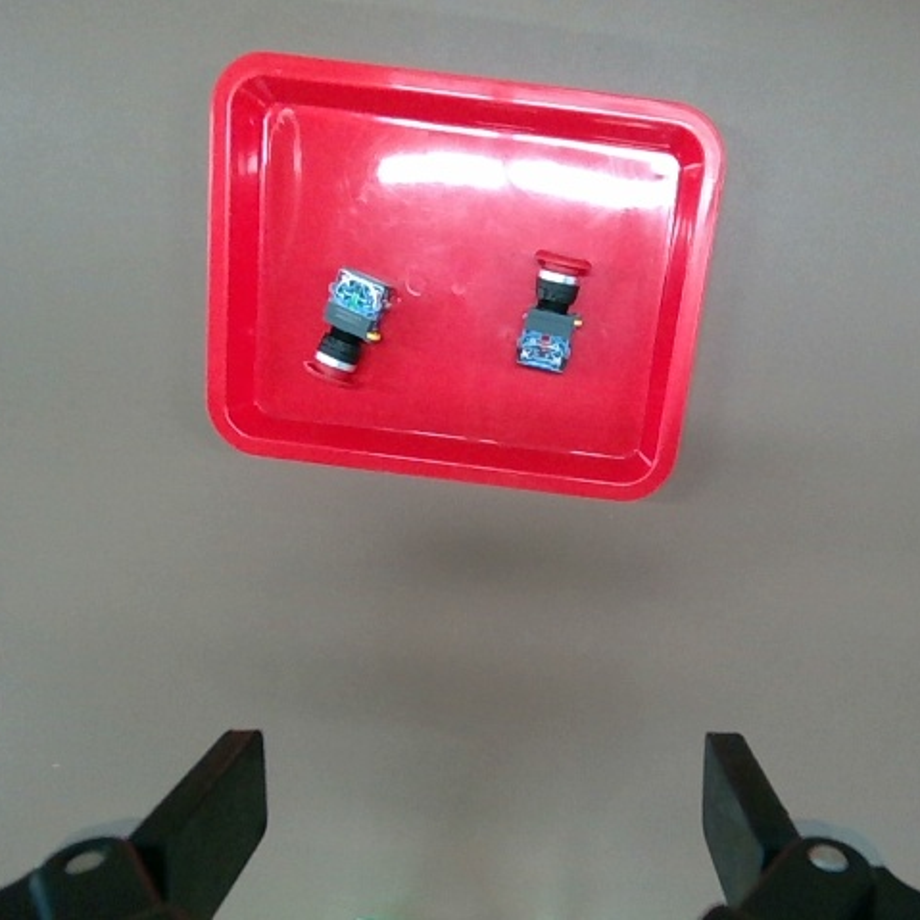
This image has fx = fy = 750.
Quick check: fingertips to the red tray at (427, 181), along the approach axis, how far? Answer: Approx. 0.367 meters.
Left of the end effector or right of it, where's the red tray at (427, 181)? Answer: Left.
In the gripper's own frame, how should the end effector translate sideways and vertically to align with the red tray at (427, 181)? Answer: Left 0.064 meters; up 0.227 meters.
